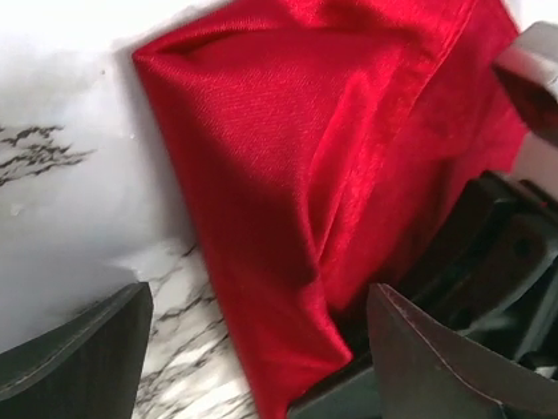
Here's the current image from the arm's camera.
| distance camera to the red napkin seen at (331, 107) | 14 cm |
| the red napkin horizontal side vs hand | right |
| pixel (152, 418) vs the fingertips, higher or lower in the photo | lower |
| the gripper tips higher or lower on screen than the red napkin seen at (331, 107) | lower |
